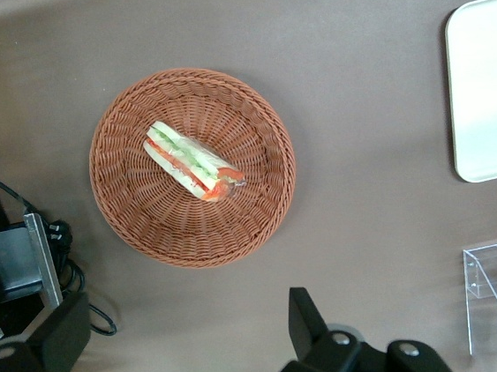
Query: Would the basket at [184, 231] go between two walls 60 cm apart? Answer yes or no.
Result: yes
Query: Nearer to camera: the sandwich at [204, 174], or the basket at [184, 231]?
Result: sandwich
